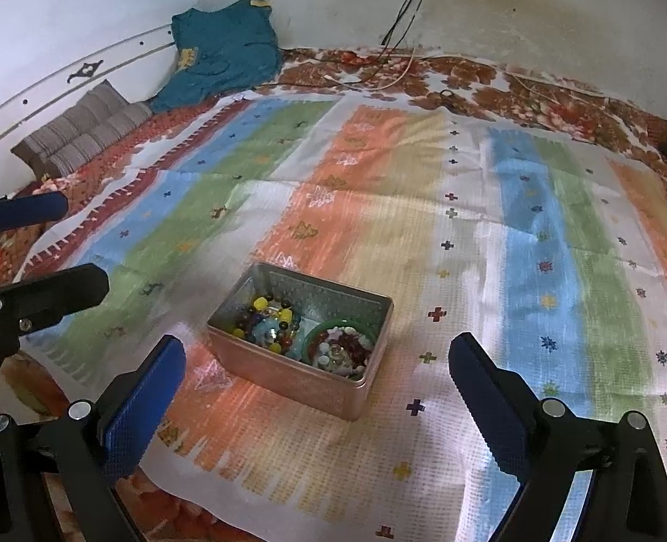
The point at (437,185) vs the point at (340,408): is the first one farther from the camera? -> yes
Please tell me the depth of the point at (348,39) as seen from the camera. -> approximately 98.0 cm
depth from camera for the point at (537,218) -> approximately 43.8 cm
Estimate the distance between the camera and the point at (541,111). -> approximately 72.3 cm
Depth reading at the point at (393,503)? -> approximately 20.8 cm
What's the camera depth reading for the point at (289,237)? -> approximately 44.1 cm
